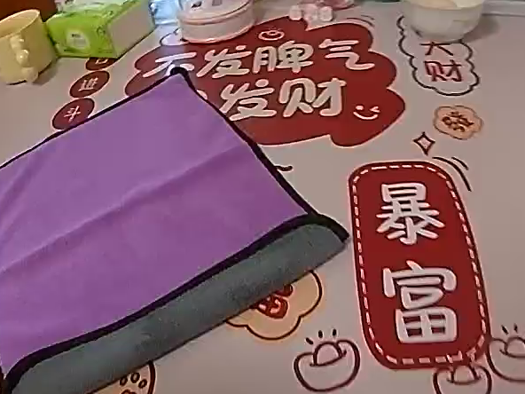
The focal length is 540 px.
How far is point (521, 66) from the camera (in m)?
0.58
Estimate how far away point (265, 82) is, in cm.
59.9
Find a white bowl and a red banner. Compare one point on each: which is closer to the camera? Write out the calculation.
White bowl: at (447, 5), depth ≈ 59.9 cm
Red banner: at (418, 258), depth ≈ 41.6 cm
Compare the depths: 41.6 < 59.9
Answer: red banner
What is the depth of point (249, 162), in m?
0.50
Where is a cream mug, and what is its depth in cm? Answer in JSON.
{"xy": [19, 46], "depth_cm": 62.5}
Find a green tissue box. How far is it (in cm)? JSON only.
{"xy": [82, 30], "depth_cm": 66.1}
